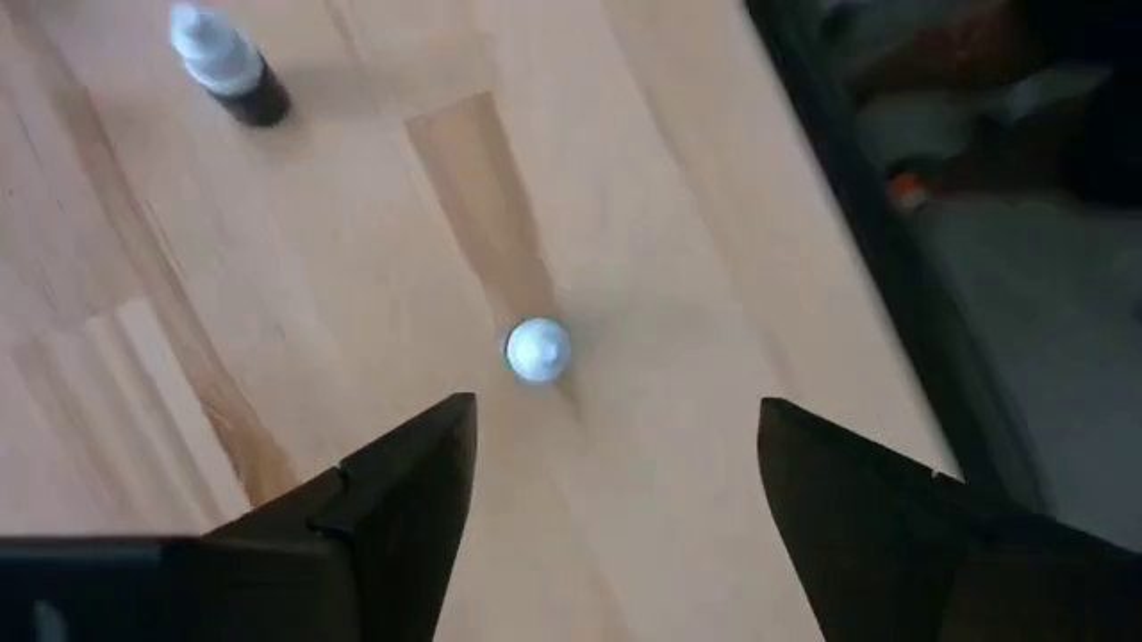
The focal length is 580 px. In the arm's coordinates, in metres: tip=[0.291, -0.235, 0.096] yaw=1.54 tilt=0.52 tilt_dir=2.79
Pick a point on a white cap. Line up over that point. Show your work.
White cap: pixel (537, 350)
Spot straight below the gripper: (559, 419)
Gap right in the picture ≈ -0.012 m
Gap up in the picture ≈ 0.019 m
Picture right, in the arm's axes = (cos(yaw), sin(yaw)) = (cos(1.54), sin(1.54)) = (0.031, 1.000)
Picture up, in the arm's axes = (-sin(yaw), cos(yaw)) = (-1.000, 0.031)
Move = gap right × picture right + gap up × picture up = -0.012 × (0.031, 1.000) + 0.019 × (-1.000, 0.031) = (-0.019, -0.011) m
New position = tip + move = (0.291, -0.235) + (-0.019, -0.011) = (0.272, -0.246) m
Distance to move = √((-0.019)² + (-0.011)²) = 0.022 m
Lined up before moving (within 0.02 m)? 0.022 ≥ 0.02, so no
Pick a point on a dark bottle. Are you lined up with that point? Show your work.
Dark bottle: pixel (229, 70)
Spot straight below the gripper: (559, 419)
Gap right in the picture ≈ -0.094 m
Gap up in the picture ≈ 0.090 m
Picture right, in the arm's axes = (cos(yaw), sin(yaw)) = (cos(1.54), sin(1.54)) = (0.031, 1.000)
Picture up, in the arm's axes = (-sin(yaw), cos(yaw)) = (-1.000, 0.031)
Move = gap right × picture right + gap up × picture up = -0.094 × (0.031, 1.000) + 0.090 × (-1.000, 0.031) = (-0.093, -0.091) m
New position = tip + move = (0.291, -0.235) + (-0.093, -0.091) = (0.198, -0.326) m
Distance to move = √((-0.093)² + (-0.091)²) = 0.130 m
Lined up (within 0.02 m)? 0.130 ≥ 0.02, so no
